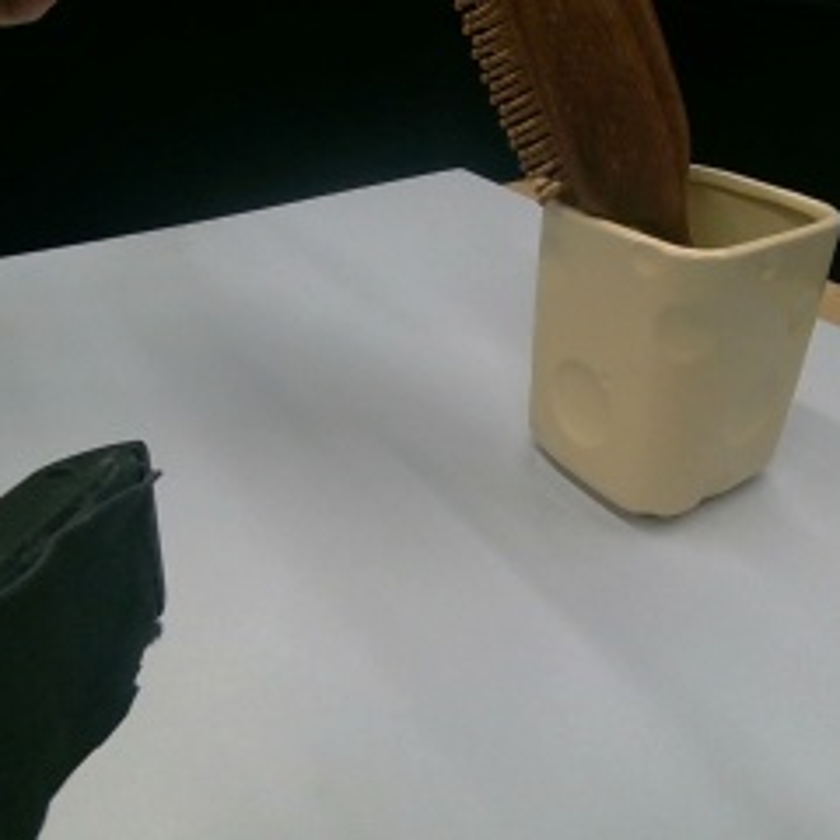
Let me check the distance from the brush located at (568, 54) to the cream square ceramic cup located at (673, 323). [m] 0.088 m
What depth does the camera see the brush at, in m? 0.230 m
What's the depth to the cream square ceramic cup, in m? 0.238 m
